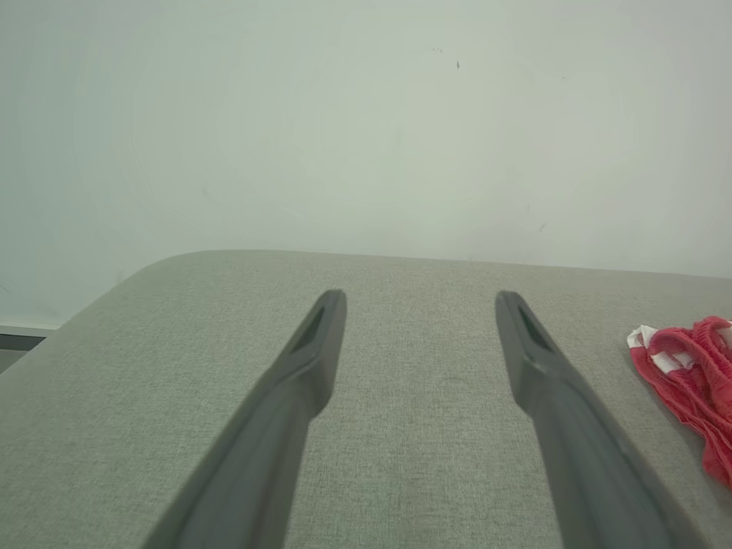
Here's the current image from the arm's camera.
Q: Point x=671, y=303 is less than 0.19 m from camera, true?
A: no
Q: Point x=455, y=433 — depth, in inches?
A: 9.5 in
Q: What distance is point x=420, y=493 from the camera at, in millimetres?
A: 209 mm
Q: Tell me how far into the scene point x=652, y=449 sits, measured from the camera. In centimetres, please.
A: 22.2 cm
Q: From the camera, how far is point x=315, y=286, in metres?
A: 0.418 m
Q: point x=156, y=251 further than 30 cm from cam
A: yes
